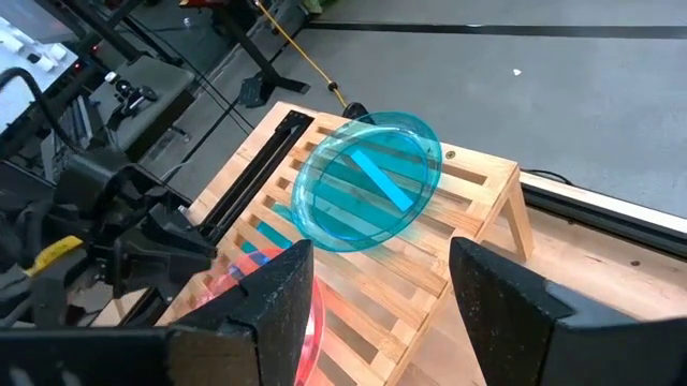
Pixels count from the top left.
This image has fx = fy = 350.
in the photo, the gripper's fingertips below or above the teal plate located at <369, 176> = Below.
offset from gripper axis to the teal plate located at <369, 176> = 0.01 m right, 0.05 m down.
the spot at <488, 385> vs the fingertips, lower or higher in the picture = Lower.
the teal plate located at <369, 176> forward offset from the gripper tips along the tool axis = 0.23 m.
